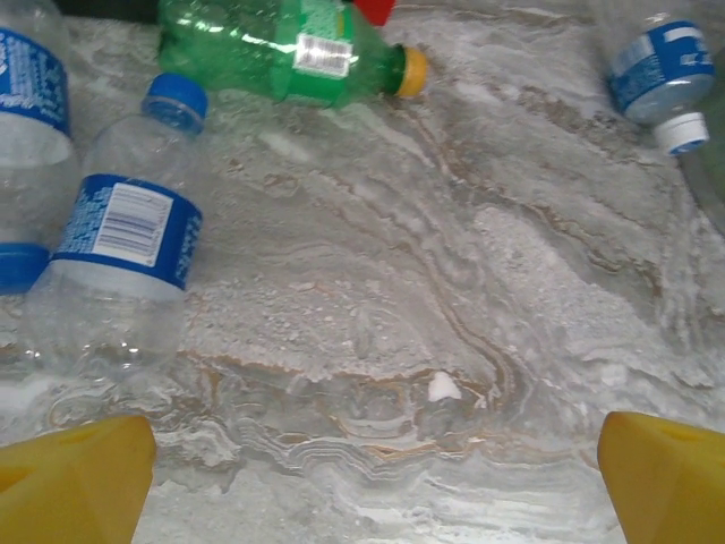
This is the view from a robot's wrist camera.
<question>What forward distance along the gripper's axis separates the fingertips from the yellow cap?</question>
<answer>9.8 inches.</answer>
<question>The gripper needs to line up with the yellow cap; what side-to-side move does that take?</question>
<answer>Right 1.1 inches.</answer>
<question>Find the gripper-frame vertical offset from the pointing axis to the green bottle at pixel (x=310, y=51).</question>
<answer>Up 3.0 inches.</answer>
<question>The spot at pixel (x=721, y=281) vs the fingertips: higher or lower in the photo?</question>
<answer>Higher.</answer>
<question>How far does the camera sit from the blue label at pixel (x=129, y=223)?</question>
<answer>7.5 inches.</answer>
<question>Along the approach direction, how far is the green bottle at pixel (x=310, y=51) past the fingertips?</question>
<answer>7.9 inches.</answer>
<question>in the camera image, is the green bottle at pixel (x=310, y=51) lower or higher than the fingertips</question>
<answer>Higher.</answer>
